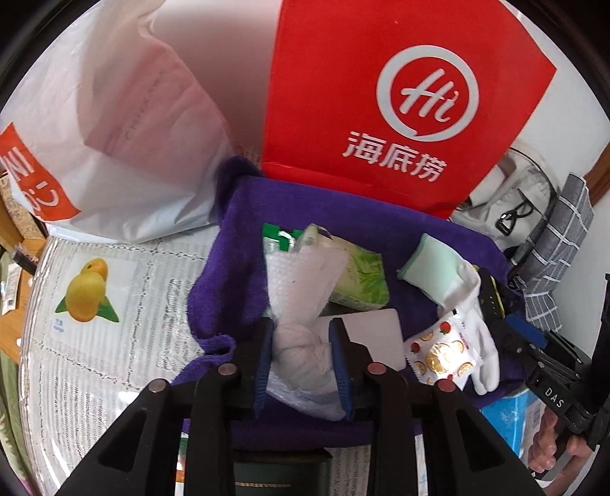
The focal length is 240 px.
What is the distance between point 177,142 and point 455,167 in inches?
9.15

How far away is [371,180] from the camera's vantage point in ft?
0.656

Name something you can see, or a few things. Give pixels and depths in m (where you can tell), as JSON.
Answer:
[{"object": "white plastic bag", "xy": [114, 134]}, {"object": "purple towel", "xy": [236, 244], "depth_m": 0.174}]

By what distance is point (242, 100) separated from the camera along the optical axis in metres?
0.213

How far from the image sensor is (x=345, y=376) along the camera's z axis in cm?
7.6

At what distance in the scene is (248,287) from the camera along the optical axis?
0.173 metres

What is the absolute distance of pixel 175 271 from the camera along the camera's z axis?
7.18 inches

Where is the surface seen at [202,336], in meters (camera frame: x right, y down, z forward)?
(-0.060, 0.044, 0.129)

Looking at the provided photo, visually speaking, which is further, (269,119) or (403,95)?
(269,119)

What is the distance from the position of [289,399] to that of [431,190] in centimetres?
22.7

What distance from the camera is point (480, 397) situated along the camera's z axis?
14.9cm

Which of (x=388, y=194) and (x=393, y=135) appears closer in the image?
(x=393, y=135)

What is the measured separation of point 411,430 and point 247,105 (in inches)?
11.82

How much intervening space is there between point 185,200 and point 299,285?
0.381 ft

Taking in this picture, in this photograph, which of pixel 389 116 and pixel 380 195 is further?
pixel 380 195

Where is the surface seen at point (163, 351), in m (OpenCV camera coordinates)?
(-0.108, 0.068, 0.152)

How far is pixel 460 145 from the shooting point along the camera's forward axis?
149mm

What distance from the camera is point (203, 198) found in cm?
18.1
